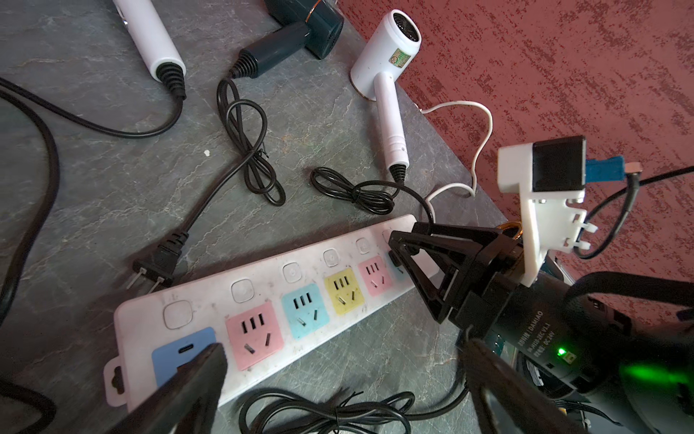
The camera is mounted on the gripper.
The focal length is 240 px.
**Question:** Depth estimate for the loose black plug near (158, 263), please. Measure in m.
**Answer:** Approximately 0.181 m

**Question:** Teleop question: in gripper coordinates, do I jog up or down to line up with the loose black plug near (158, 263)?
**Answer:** Down

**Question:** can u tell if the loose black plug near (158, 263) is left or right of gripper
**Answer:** Left

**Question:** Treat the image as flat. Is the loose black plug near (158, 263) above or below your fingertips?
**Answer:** Above

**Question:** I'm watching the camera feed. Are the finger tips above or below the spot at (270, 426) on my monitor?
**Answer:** Above

